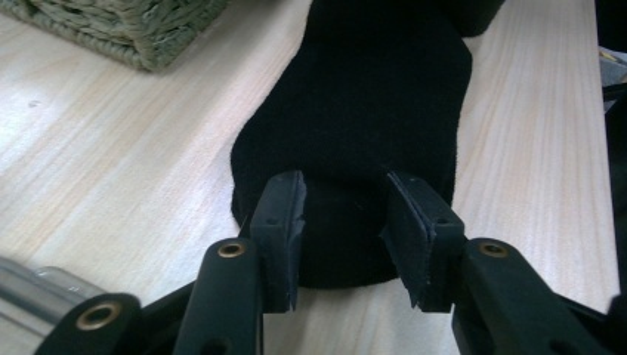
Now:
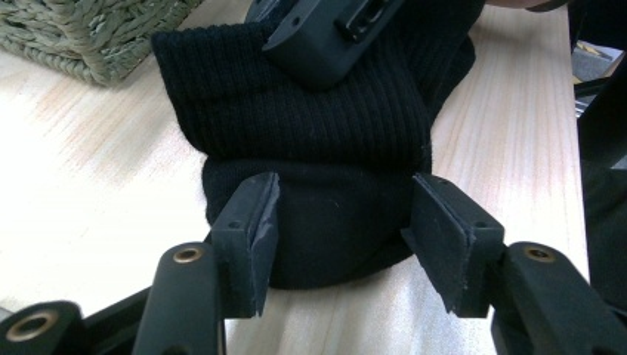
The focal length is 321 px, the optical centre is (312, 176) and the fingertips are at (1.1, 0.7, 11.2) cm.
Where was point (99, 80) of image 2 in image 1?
[147, 65]
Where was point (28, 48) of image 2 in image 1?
[82, 33]
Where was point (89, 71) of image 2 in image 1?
[138, 57]
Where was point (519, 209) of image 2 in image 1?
[548, 203]
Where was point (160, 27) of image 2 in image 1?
[202, 17]
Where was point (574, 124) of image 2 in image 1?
[602, 123]
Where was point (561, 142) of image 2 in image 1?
[588, 140]
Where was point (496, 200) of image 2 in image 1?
[525, 193]
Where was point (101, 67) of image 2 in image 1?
[150, 53]
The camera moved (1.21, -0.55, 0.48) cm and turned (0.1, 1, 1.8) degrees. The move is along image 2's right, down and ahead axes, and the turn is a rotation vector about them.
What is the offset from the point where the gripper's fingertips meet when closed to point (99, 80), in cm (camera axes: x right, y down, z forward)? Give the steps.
Same point in image 1: (147, 65)
Lens distortion: small
With the camera's turn undone = (147, 65) rotated by (-0.1, -1, -1.8) degrees = (137, 70)
Shift in x = 137 - 99 = 38 px
Pixels from centre = 137 - 312 = -175 px
Depth = (focal length · move right - pixels from centre · move ahead) / shift = (321 · 1.21 - (-175) · 0.48) / 38 = (388.41 - (-84)) / 38 = 472.41 / 38 = 12.4 cm
Right of the camera = (x - centre x) · depth / focal length = (99 - 312) · 12.4 / 321 = -8.2 cm
Down from the camera = (y - centre y) · depth / focal length = (80 - 176) · 12.4 / 321 = -3.7 cm
Offset = (right, down, depth) - fingertips = (-8.2, -3.7, 12.4) - (1.1, 0.7, 11.2) = (-9.3, -4.4, 1.2) cm
If I closed now, would that point be between the fingertips? no
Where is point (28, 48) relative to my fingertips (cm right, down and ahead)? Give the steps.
Same point in image 1: (82, 33)
Lens distortion: small
With the camera's turn undone = (82, 33) rotated by (-0.1, -1, -1.8) degrees = (69, 39)
Shift in x = 69 - 28 = 41 px
Pixels from centre = 69 - 312 = -243 px
Depth = (focal length · move right - pixels from centre · move ahead) / shift = (321 · 1.21 - (-243) · 0.48) / 41 = (388.41 - (-116.64)) / 41 = 505.05 / 41 = 12.3 cm
Right of the camera ≈ -11.0 cm
Down from the camera ≈ -5.0 cm
Offset = (right, down, depth) - fingertips = (-11.0, -5.0, 12.3) - (1.1, 0.7, 11.2) = (-12.1, -5.7, 1.1) cm
If I closed now, would that point be between the fingertips? no
